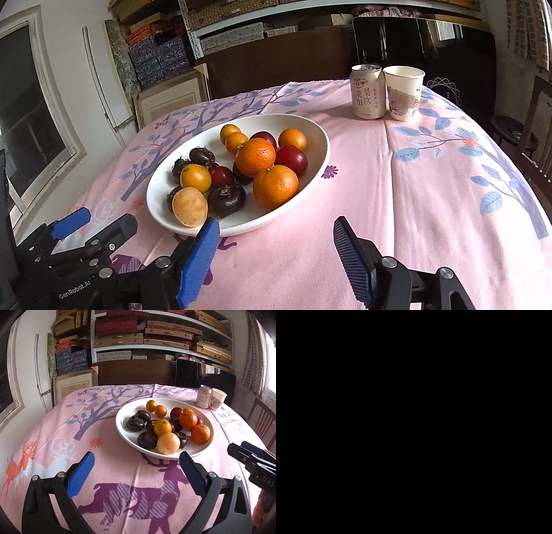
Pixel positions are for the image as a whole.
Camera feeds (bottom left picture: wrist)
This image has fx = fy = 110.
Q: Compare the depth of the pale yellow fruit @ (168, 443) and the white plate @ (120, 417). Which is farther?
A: white plate
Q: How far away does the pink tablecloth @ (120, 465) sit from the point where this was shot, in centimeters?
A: 18.7
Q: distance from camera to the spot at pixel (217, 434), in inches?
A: 9.8
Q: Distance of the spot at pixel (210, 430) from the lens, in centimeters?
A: 21.8
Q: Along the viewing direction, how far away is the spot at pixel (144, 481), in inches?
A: 6.4
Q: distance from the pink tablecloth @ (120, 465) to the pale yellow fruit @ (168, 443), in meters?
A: 0.096
